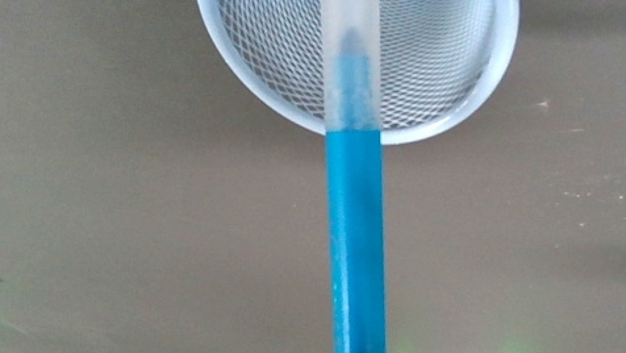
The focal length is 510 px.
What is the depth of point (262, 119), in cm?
31.2
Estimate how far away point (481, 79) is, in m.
0.150
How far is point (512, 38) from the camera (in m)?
0.131
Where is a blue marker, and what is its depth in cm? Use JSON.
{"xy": [349, 9], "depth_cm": 12.5}
